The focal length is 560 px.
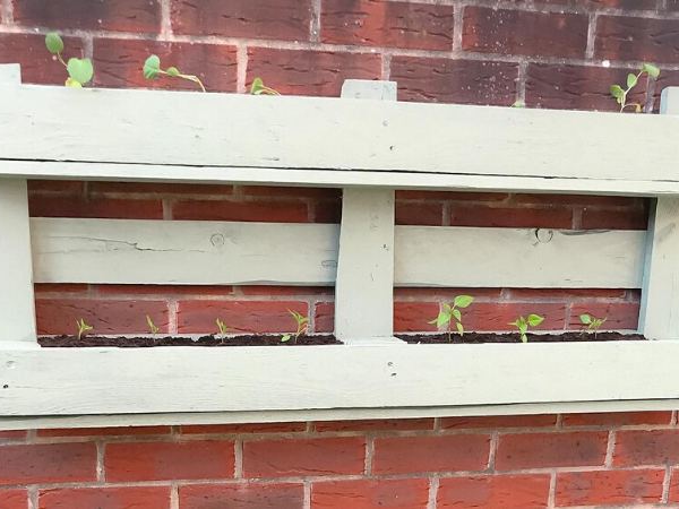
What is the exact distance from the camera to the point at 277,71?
2.92 ft

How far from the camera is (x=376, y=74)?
0.91m

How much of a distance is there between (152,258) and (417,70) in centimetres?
52

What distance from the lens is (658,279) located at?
0.98 m

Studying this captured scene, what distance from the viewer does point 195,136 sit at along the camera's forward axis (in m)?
0.78

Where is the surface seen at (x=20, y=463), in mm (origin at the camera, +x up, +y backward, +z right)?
(-353, -946, -538)

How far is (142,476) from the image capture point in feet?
3.20

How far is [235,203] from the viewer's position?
92cm

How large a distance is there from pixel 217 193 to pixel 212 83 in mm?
174

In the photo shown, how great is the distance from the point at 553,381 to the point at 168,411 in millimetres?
613

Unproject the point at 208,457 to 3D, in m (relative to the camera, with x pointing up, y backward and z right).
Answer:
(-0.36, -0.99, -0.23)

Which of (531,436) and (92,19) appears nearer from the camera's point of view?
(92,19)

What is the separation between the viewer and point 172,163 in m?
0.78

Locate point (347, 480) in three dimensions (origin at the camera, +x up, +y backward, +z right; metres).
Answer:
(-0.41, -1.02, 0.02)

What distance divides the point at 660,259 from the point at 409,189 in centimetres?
47

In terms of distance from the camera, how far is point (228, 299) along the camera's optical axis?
94cm

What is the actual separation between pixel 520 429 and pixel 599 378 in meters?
0.20

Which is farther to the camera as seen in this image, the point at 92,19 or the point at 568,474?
the point at 568,474

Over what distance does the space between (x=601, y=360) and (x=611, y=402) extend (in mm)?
86

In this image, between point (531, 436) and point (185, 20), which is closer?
point (185, 20)

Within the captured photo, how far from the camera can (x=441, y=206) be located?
37.9 inches
